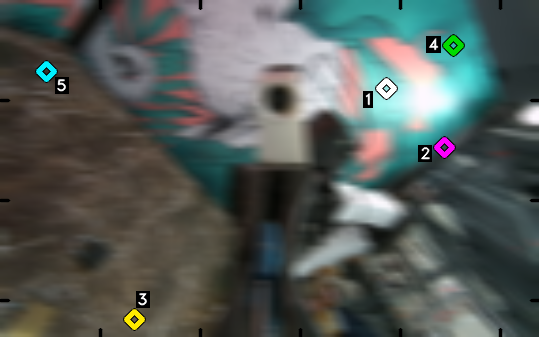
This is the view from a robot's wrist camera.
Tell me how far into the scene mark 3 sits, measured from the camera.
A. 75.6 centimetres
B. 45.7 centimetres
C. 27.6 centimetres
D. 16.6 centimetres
C.
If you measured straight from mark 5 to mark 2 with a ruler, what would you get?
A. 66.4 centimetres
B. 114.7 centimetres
B.
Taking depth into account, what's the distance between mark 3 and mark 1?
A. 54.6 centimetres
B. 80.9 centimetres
B.
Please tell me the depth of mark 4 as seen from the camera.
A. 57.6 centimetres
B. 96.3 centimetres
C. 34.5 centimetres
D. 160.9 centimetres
A.
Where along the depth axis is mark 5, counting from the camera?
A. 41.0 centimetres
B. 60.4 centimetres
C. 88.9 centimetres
A.
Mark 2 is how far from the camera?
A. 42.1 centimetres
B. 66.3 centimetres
B.
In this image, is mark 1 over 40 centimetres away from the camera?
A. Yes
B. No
A.
